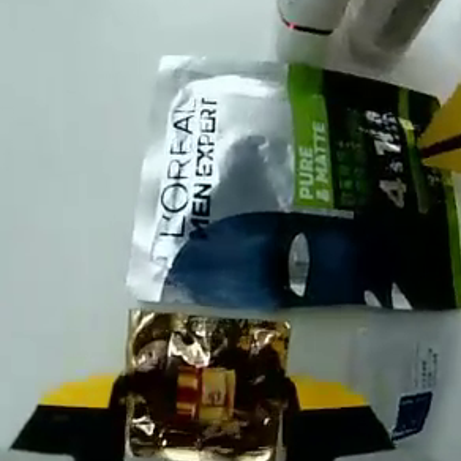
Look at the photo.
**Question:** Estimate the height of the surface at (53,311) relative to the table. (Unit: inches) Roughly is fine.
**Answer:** 0 inches

